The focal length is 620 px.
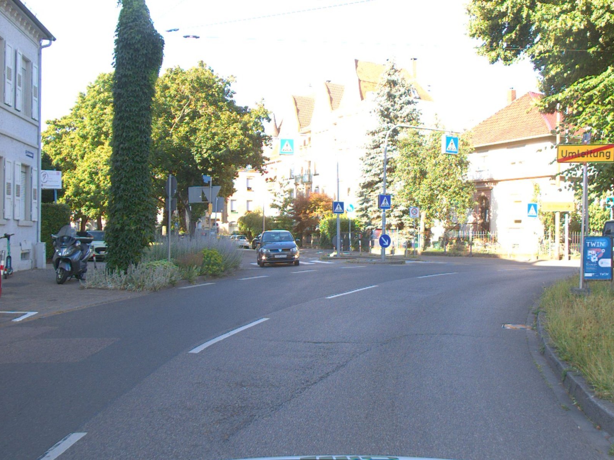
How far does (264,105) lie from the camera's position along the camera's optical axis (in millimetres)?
39511

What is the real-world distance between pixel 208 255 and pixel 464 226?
3009cm

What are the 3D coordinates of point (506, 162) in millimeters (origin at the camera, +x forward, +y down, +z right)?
(41801, -4353, 13524)

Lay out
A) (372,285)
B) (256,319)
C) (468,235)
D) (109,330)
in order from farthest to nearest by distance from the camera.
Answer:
(468,235) > (372,285) > (256,319) > (109,330)

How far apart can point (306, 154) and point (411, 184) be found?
128 ft

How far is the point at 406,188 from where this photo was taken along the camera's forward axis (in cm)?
3997

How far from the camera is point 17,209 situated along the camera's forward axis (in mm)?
21038

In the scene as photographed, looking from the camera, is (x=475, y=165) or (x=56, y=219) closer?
(x=56, y=219)

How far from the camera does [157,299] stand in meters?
12.8

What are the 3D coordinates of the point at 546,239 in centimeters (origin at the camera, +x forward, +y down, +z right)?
(3612, 51, 1404)

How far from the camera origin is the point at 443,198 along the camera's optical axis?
1525 inches

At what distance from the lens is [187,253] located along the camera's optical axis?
1775 cm

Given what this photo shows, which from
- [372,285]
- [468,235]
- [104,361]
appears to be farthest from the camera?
[468,235]

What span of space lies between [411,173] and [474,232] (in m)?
8.06

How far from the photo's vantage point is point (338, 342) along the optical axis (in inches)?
321

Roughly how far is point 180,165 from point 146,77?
22275 mm

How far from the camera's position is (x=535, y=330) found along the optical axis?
9.07 meters

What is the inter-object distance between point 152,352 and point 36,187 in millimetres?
17941

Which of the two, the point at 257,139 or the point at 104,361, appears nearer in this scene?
the point at 104,361

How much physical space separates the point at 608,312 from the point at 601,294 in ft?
3.25

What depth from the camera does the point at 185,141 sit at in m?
42.1

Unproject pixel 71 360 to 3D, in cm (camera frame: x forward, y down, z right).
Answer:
(692, 138, -261)

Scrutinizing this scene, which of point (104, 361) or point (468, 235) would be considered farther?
point (468, 235)
